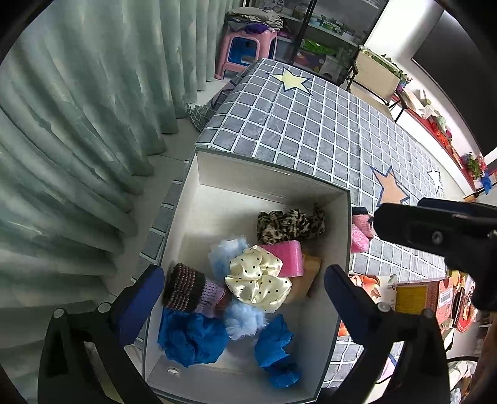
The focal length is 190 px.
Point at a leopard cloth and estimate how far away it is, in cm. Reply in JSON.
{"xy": [278, 226], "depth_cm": 22.5}
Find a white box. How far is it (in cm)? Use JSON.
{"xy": [226, 188], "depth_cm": 28.8}
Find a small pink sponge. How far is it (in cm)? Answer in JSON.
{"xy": [359, 244], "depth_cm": 23.1}
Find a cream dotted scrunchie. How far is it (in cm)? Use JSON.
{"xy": [254, 282], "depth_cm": 18.6}
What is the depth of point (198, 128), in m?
0.940
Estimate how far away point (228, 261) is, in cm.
21.3
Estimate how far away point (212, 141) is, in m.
0.316
